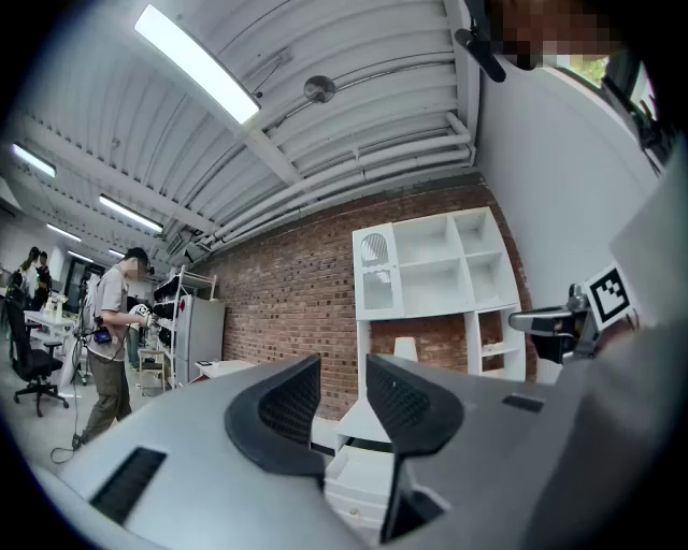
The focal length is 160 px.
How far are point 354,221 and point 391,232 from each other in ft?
2.174

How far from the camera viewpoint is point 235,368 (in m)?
1.413

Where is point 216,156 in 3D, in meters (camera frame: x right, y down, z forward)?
(-1.430, -1.360, 1.335)

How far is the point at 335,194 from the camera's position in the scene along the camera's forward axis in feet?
5.448

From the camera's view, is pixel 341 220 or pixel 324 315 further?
pixel 341 220

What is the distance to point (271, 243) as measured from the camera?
213.3 cm

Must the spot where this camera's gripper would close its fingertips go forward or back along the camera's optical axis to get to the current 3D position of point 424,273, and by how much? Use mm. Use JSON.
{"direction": "forward", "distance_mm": 1025}

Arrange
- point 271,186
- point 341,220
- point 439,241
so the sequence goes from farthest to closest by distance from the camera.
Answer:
point 271,186 > point 341,220 > point 439,241

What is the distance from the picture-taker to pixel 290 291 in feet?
5.704

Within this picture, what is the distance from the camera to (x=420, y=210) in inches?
54.38

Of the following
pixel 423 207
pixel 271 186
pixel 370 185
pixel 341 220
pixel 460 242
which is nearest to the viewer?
pixel 460 242

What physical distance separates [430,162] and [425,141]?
0.204m

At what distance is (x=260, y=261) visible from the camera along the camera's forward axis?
83.49 inches

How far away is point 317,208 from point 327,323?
1.347 meters

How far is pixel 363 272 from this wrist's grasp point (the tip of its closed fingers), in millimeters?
996

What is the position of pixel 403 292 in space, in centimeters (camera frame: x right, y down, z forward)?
(47.3, 13.8, 119.3)

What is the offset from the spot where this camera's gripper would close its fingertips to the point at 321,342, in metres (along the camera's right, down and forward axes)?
(-0.189, 0.569, 1.317)

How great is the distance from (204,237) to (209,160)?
1512 millimetres

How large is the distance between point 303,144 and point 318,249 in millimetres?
1163

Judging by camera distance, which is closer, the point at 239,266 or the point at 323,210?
the point at 323,210

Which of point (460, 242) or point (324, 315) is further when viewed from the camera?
point (324, 315)

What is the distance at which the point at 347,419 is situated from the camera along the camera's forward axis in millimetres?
647

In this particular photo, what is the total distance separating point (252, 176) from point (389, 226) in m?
1.821

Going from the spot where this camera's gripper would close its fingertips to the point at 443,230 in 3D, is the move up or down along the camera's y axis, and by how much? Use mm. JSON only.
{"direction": "up", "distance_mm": 404}

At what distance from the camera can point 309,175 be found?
181.2 centimetres

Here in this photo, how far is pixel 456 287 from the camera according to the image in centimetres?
102.4

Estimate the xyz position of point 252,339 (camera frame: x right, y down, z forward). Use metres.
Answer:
(-1.119, 0.818, 1.806)
